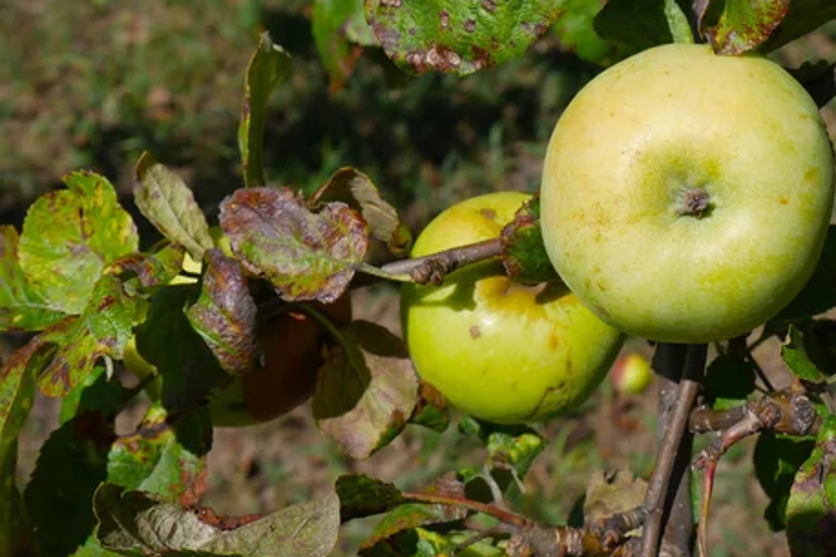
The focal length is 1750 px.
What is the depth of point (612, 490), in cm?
53.9
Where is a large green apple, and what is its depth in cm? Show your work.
Location: (687, 194)
Edge pixels: (599, 315), (778, 66)
Apparent size = √((778 - 599)² + (315 - 66)²) = 307 px
True size ≈ 7.9 cm
Distance from the camera = focal length × true size / apparent size = 1750 × 7.9 / 307 = 45.0 cm
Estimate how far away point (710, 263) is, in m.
0.449
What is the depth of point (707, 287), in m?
0.449
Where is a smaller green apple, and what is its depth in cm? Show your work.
Location: (501, 327)
Edge pixels: (422, 232), (568, 408)
Apparent size = √((568 - 422)² + (408 - 232)²) = 229 px
True size ≈ 6.9 cm
Distance from the camera = focal length × true size / apparent size = 1750 × 6.9 / 229 = 52.7 cm
